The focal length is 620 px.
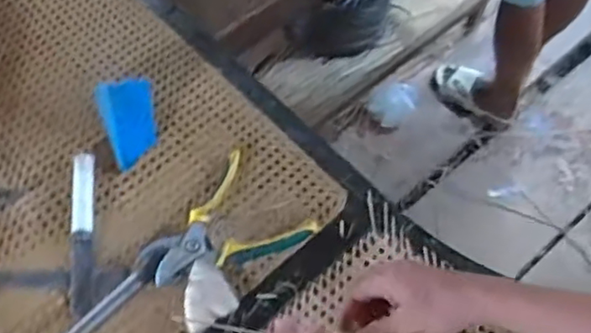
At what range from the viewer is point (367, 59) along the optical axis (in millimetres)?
1711

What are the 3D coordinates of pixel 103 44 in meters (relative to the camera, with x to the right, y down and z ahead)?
(-0.251, -0.159, 0.816)

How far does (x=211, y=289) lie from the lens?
657 mm

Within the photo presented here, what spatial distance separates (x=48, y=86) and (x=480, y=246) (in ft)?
3.591

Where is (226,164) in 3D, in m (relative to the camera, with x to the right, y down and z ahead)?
(-0.080, -0.002, 0.723)

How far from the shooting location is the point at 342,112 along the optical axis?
157.5 cm

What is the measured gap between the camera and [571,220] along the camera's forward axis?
5.009ft

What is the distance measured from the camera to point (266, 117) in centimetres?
77.2

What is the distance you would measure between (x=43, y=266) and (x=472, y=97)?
1.247 m

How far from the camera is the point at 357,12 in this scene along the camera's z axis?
5.393 feet

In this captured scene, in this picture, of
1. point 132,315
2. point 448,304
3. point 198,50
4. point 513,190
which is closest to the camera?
point 448,304

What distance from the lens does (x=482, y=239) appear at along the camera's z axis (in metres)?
1.524

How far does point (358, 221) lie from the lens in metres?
0.709

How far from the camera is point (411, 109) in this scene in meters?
1.650

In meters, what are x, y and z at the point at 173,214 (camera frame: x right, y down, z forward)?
(-0.142, 0.055, 0.724)

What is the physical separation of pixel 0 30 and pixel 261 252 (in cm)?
46.6

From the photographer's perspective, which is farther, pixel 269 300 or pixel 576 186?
pixel 576 186

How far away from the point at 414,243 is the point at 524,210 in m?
0.947

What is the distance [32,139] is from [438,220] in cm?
103.9

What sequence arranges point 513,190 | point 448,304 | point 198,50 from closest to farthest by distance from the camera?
1. point 448,304
2. point 198,50
3. point 513,190

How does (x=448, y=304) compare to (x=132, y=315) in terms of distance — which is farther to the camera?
(x=132, y=315)

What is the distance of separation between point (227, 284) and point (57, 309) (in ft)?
0.591

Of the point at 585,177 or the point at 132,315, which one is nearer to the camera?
the point at 132,315
